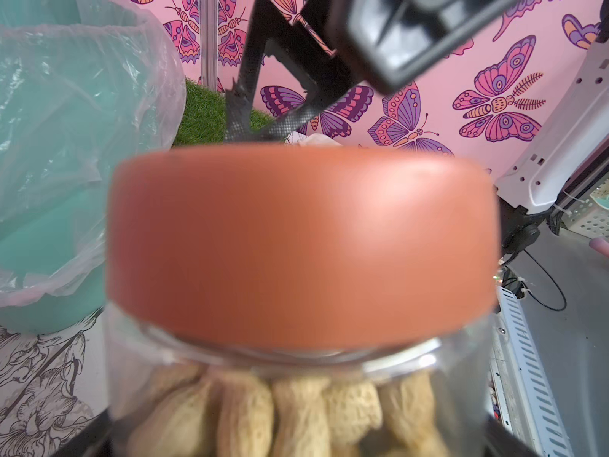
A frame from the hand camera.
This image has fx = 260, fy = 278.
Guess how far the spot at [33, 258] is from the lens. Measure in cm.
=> 18.9 cm.
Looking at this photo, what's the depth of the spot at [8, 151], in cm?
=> 12.9 cm.
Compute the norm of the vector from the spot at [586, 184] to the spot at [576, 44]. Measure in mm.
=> 309 mm.
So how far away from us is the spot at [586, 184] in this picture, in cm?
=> 64.5 cm.
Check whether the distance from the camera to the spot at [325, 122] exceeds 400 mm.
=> Yes.
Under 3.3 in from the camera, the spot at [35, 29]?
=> No.
